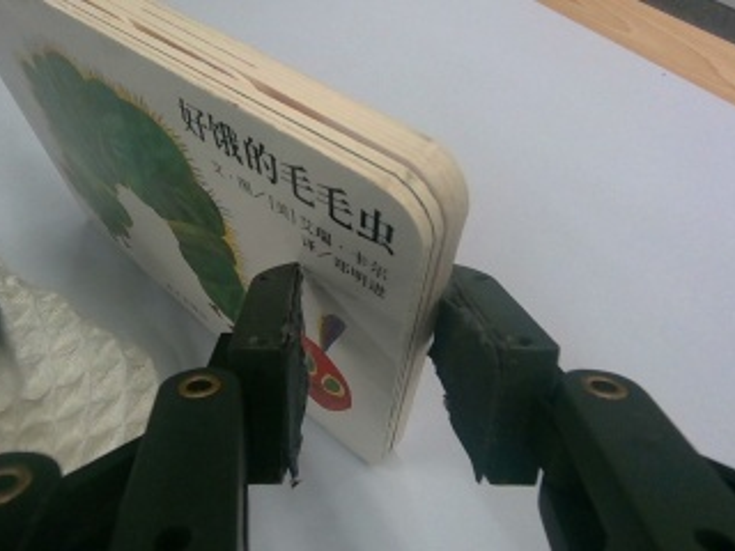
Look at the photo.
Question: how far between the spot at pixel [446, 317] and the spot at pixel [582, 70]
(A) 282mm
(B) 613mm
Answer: (A)

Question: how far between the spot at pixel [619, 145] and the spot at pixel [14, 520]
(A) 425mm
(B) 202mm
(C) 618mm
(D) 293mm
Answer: (D)

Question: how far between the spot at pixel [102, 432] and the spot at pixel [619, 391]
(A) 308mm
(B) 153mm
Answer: (B)

